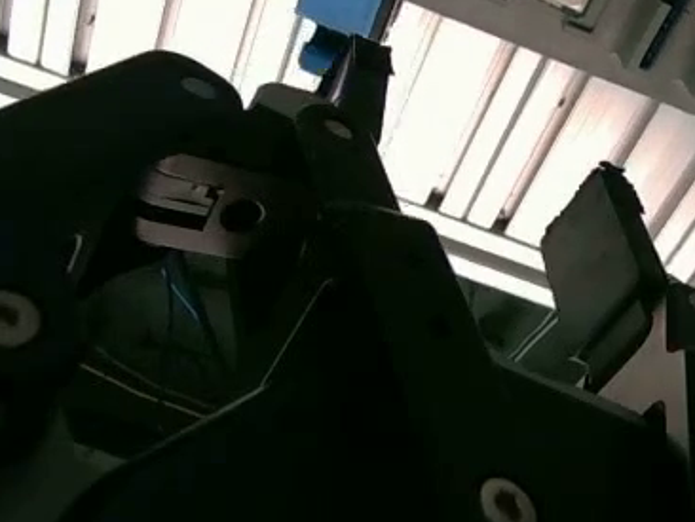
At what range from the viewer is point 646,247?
12.6cm

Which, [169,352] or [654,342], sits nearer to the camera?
[654,342]

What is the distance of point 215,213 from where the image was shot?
0.340 ft

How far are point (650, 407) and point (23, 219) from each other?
77mm

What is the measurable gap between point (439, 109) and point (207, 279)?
3.654 ft

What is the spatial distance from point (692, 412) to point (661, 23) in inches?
10.73

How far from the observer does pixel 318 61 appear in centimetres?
20.1

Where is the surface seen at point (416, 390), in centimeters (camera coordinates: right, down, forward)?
(0.7, 1.2, 7.2)

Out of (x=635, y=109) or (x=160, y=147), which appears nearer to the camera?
(x=160, y=147)

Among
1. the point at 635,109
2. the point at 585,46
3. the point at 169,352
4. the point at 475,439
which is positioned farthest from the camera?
the point at 169,352

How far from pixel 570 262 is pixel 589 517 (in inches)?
2.87

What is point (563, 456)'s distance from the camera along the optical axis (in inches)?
3.18

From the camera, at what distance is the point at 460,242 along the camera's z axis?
429 mm

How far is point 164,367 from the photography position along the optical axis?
1.64 meters

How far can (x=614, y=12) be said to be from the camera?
325 millimetres

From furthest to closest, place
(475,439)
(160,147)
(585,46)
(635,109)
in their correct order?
(635,109), (585,46), (160,147), (475,439)

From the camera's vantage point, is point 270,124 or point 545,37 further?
point 545,37

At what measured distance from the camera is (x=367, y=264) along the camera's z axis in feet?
0.28

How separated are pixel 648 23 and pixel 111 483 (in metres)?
0.32

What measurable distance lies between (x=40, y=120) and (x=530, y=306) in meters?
1.43

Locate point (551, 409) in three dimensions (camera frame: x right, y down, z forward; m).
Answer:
(0.023, 0.017, 0.086)

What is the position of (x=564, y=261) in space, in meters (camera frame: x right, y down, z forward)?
(0.042, 0.000, 0.144)

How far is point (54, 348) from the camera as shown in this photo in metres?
0.07
